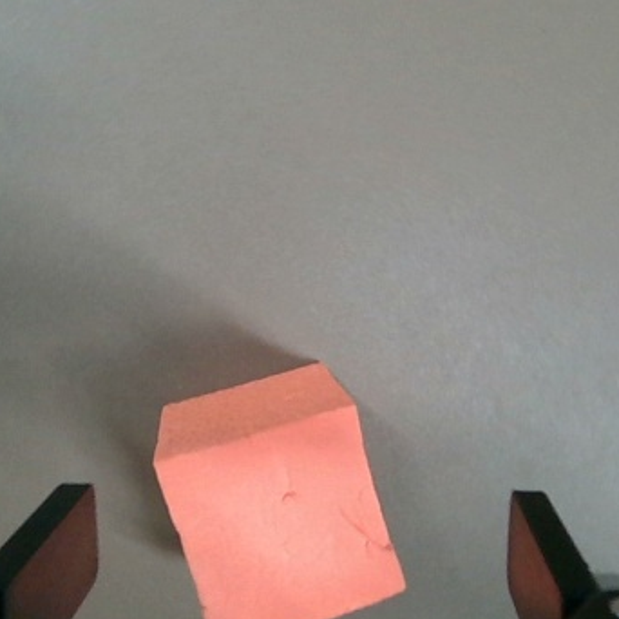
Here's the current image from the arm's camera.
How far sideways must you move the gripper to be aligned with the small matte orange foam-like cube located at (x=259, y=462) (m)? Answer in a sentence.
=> The lateral shift required before the jaws line up with the small matte orange foam-like cube located at (x=259, y=462) is 0.014 m left.
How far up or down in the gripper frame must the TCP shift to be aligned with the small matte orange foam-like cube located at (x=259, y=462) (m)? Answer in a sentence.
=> The TCP, moving up or down in the tool frame to center on the small matte orange foam-like cube located at (x=259, y=462), needs to go 0.006 m up.
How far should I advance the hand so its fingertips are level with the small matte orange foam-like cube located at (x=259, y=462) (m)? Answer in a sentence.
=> Along the gripper's pointing direction, the small matte orange foam-like cube located at (x=259, y=462) lies ahead of the fingertips by 0.028 m.
